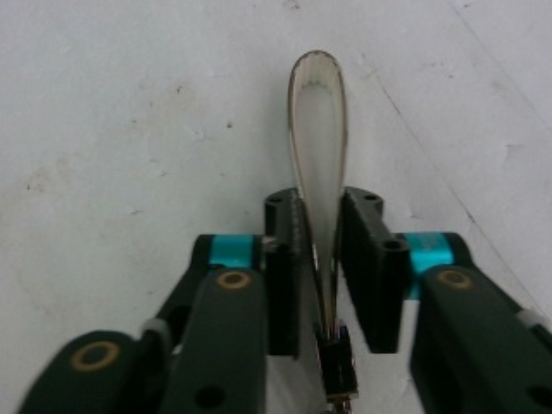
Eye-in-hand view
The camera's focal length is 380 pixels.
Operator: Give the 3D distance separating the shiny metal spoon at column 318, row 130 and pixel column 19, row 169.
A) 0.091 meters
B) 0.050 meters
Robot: A
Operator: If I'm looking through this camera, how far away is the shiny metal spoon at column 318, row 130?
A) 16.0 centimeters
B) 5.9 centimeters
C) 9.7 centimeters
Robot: C
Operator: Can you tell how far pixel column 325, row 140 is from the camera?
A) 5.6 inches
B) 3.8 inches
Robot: B
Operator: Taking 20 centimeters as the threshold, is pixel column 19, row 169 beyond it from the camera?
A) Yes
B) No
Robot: B
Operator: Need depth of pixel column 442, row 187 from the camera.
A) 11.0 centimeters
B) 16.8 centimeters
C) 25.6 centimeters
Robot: A
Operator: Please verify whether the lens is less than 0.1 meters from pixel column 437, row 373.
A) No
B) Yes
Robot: B
